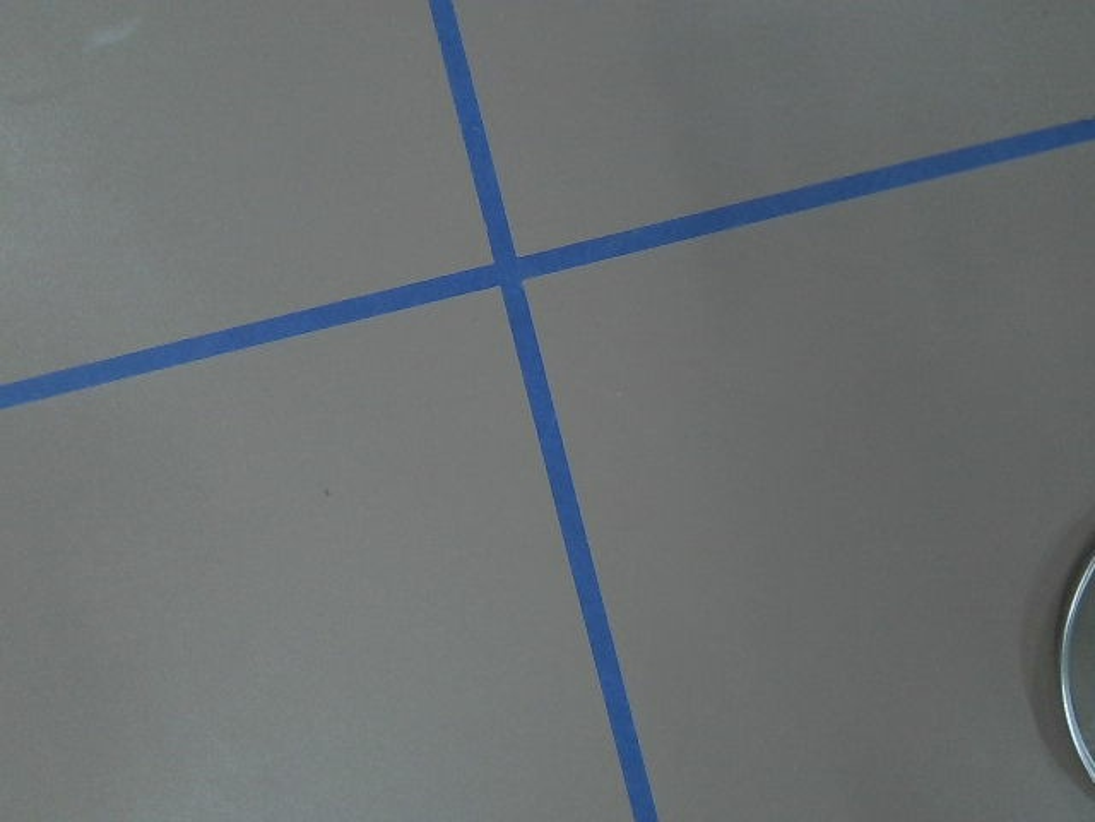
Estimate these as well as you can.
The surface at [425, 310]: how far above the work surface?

0.0 cm.

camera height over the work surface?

34.9 cm.

